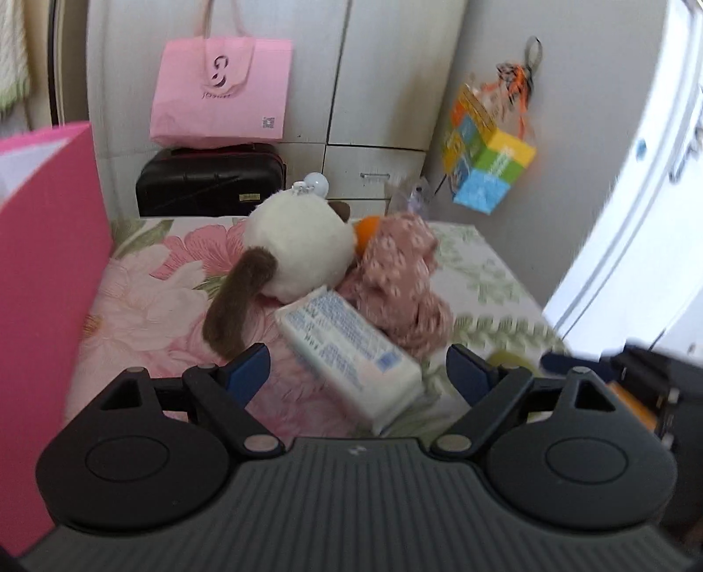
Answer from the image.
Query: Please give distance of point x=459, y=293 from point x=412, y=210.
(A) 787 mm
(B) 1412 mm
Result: A
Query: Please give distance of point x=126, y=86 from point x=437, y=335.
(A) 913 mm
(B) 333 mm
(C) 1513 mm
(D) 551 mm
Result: A
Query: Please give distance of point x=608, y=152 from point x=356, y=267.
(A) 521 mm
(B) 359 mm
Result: A
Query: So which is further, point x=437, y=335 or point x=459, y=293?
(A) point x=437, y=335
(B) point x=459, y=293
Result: B
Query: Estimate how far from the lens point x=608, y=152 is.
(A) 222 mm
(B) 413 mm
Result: B
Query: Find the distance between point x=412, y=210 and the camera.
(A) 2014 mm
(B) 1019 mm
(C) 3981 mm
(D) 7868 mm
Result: B
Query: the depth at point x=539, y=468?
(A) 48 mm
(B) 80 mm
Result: A
